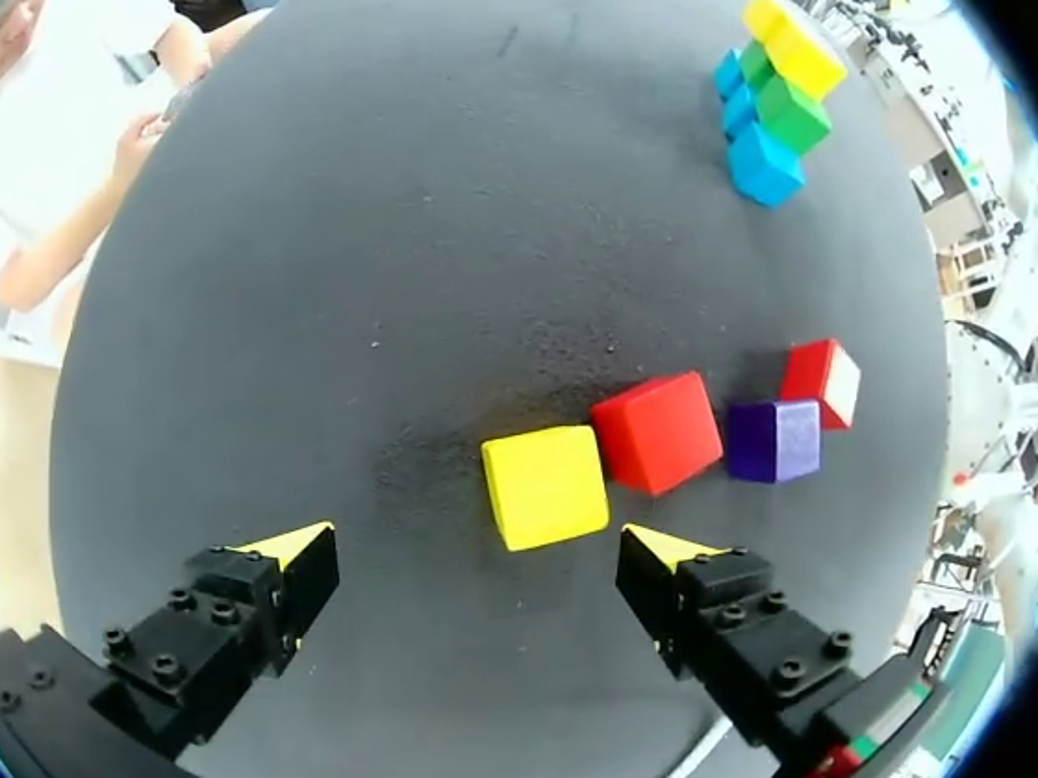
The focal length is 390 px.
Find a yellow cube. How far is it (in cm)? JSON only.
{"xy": [545, 482], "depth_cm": 10.1}
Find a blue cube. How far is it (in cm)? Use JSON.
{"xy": [764, 167], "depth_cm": 12.5}
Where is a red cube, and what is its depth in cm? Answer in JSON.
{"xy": [657, 430], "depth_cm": 10.6}
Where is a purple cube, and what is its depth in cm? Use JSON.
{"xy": [773, 436], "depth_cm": 11.0}
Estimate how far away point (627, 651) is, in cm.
12.5
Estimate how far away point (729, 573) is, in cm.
6.2
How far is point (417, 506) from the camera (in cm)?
12.7
